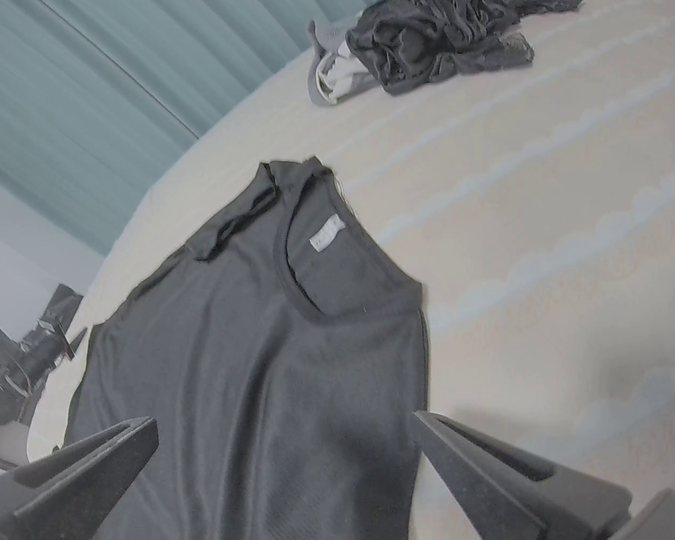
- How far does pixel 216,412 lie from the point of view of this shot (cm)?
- 17.8 cm.
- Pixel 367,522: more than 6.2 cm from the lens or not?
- Yes.
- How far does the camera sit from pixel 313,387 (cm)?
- 15.3 cm.
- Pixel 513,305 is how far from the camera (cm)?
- 13.1 cm.
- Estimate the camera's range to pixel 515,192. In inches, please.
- 6.4 in.
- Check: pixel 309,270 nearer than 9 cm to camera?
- No.
